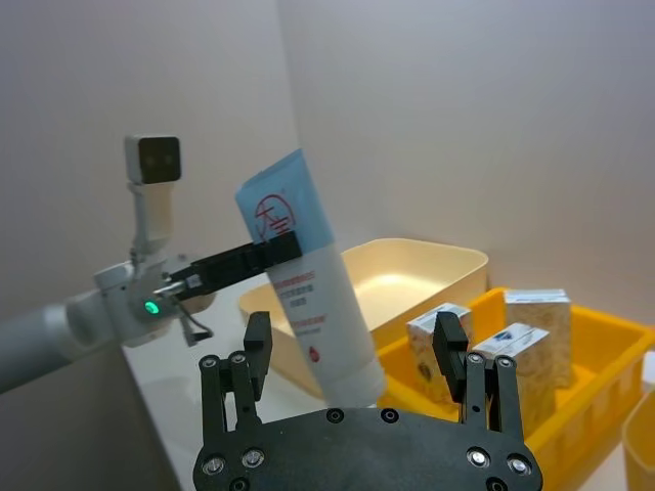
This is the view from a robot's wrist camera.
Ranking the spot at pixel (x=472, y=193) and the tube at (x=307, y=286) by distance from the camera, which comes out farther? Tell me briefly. That's the spot at pixel (x=472, y=193).
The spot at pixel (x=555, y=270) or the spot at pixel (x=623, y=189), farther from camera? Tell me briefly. The spot at pixel (x=555, y=270) is the more distant one.
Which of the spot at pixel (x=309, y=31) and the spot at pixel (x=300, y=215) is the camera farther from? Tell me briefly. It's the spot at pixel (x=309, y=31).
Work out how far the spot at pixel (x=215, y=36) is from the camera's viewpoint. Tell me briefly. It's roughly 830 mm from the lens.
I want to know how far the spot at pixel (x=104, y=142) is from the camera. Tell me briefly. It's roughly 763 mm from the lens.
